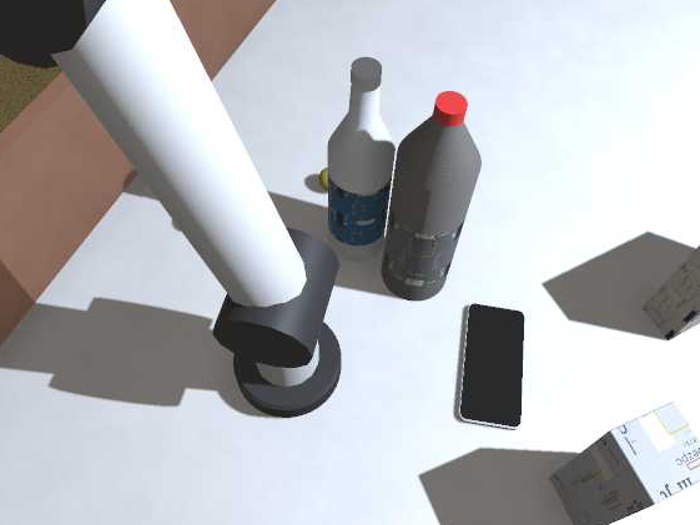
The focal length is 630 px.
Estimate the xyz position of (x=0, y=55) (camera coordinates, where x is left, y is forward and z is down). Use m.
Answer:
(0.263, 0.500, -0.156)

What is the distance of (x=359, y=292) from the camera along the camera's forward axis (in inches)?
32.64

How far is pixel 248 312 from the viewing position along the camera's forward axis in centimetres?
55.8

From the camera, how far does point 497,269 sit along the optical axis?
2.794 ft

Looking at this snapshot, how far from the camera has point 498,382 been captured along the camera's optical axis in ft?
2.493

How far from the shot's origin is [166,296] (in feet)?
2.689

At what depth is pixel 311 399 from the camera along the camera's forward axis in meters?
0.718

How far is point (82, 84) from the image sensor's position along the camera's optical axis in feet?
1.201

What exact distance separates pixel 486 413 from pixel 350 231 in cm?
27.5

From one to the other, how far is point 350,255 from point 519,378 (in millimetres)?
268

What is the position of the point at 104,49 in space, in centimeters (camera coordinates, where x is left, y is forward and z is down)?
(12.9, 34.4, -11.2)

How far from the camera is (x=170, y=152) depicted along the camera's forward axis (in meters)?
0.407

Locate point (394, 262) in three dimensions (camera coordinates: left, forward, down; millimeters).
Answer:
(-55, 769, 0)

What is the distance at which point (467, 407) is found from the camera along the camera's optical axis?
2.438 feet

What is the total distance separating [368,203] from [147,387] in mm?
335
